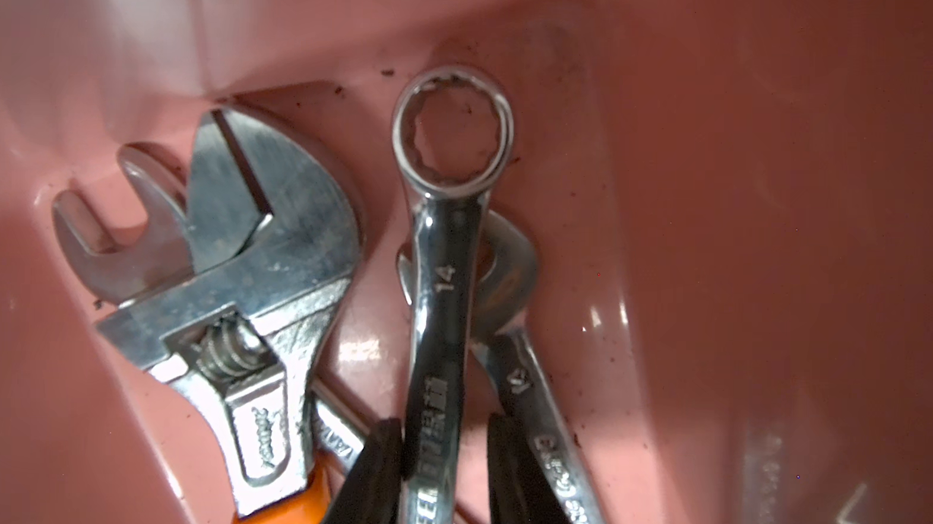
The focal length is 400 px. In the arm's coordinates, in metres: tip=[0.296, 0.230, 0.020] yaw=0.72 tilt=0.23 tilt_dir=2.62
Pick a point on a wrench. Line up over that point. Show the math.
Wrench: at (445, 206)
Where the gripper would land: (457, 447)
Error right in the image ≈ -0.003 m
Error up in the image ≈ 0.056 m
Image right, in the arm's axes = (cos(yaw), sin(yaw)) = (cos(0.72), sin(0.72)) = (0.752, 0.659)
Image up, in the arm's axes = (-sin(yaw), cos(yaw)) = (-0.659, 0.752)
Move = error right · image right + error up · image up = -0.003 · (0.752, 0.659) + 0.056 · (-0.659, 0.752) = (-0.039, 0.040) m
Goal = tip + move = (0.296, 0.230) + (-0.039, 0.040) = (0.257, 0.270) m
Distance to move = √((-0.039)² + 0.040²) = 0.056 m
Lined up before the move (within 0.02 m)? 0.056 ≥ 0.02, so no
